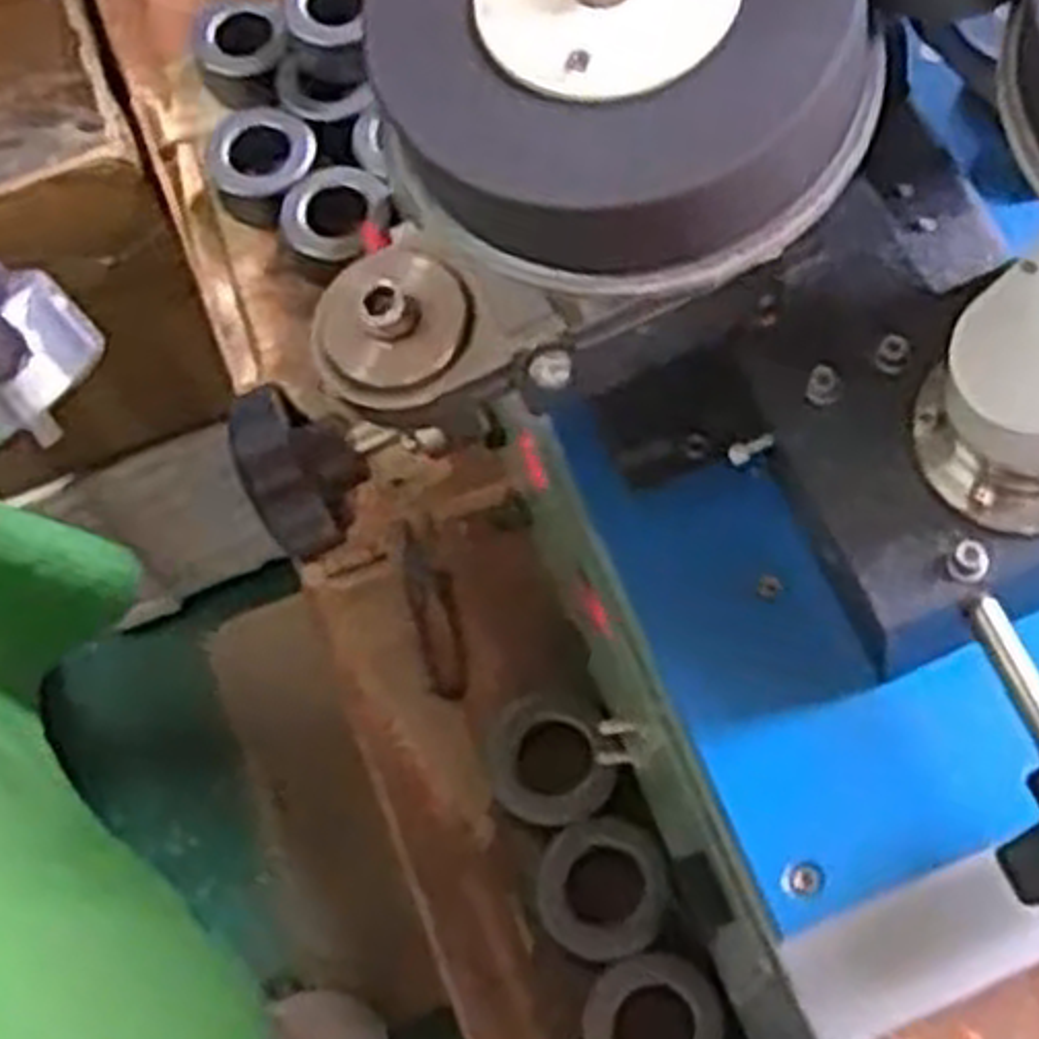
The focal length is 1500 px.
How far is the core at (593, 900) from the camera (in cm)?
67.9
